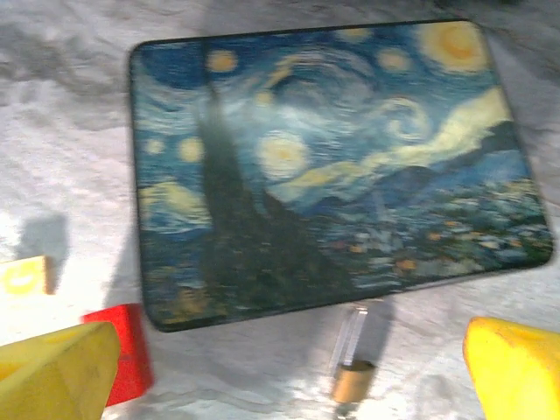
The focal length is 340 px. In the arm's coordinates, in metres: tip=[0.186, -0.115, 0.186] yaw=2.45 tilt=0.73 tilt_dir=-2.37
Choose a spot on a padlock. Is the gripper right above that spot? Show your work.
Padlock: at (354, 379)
Going straight down, the gripper lands at: (266, 319)
Gap right in the image ≈ 0.061 m
Gap up in the image ≈ -0.039 m
Image right, in the arm's axes = (cos(yaw), sin(yaw)) = (cos(2.45), sin(2.45)) = (-0.770, 0.638)
Image up, in the arm's axes = (-sin(yaw), cos(yaw)) = (-0.638, -0.770)
Move = gap right * image right + gap up * image up = 0.061 * (-0.770, 0.638) + (-0.039) * (-0.638, -0.770) = (-0.022, 0.069) m
Goal = tip + move = (0.186, -0.115) + (-0.022, 0.069) = (0.164, -0.046) m
Distance to move = sqrt((-0.022)^2 + 0.069^2) = 0.072 m
Lined up (within 0.02 m)? 0.072 >= 0.02, so no
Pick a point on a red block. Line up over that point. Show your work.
Red block: at (132, 351)
Going straight down, the gripper lands at: (266, 319)
Gap right in the image ≈ -0.088 m
Gap up in the image ≈ -0.019 m
Image right, in the arm's axes = (cos(yaw), sin(yaw)) = (cos(2.45), sin(2.45)) = (-0.770, 0.638)
Image up, in the arm's axes = (-sin(yaw), cos(yaw)) = (-0.638, -0.770)
Move = gap right * image right + gap up * image up = -0.088 * (-0.770, 0.638) + (-0.019) * (-0.638, -0.770) = (0.080, -0.042) m
Goal = tip + move = (0.186, -0.115) + (0.080, -0.042) = (0.266, -0.157) m
Distance to move = sqrt(0.080^2 + (-0.042)^2) = 0.090 m
Already lined up (within 0.02 m)? 0.090 >= 0.02, so no
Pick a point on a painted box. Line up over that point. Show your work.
Painted box: at (332, 157)
Going straight down, the gripper lands at: (266, 319)
Gap right in the image ≈ 0.034 m
Gap up in the image ≈ 0.095 m
Image right, in the arm's axes = (cos(yaw), sin(yaw)) = (cos(2.45), sin(2.45)) = (-0.770, 0.638)
Image up, in the arm's axes = (-sin(yaw), cos(yaw)) = (-0.638, -0.770)
Move = gap right * image right + gap up * image up = 0.034 * (-0.770, 0.638) + 0.095 * (-0.638, -0.770) = (-0.087, -0.051) m
Goal = tip + move = (0.186, -0.115) + (-0.087, -0.051) = (0.099, -0.166) m
Distance to move = sqrt((-0.087)^2 + (-0.051)^2) = 0.101 m
Already lined up (within 0.02 m)? 0.101 >= 0.02, so no
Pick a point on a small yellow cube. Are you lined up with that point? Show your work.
Small yellow cube: at (22, 276)
Going straight down, the gripper lands at: (266, 319)
Gap right in the image ≈ -0.175 m
Gap up in the image ≈ 0.029 m
Image right, in the arm's axes = (cos(yaw), sin(yaw)) = (cos(2.45), sin(2.45)) = (-0.770, 0.638)
Image up, in the arm's axes = (-sin(yaw), cos(yaw)) = (-0.638, -0.770)
Move = gap right * image right + gap up * image up = -0.175 * (-0.770, 0.638) + 0.029 * (-0.638, -0.770) = (0.116, -0.134) m
Goal = tip + move = (0.186, -0.115) + (0.116, -0.134) = (0.302, -0.249) m
Distance to move = sqrt(0.116^2 + (-0.134)^2) = 0.177 m
Lined up (within 0.02 m)? 0.177 >= 0.02, so no
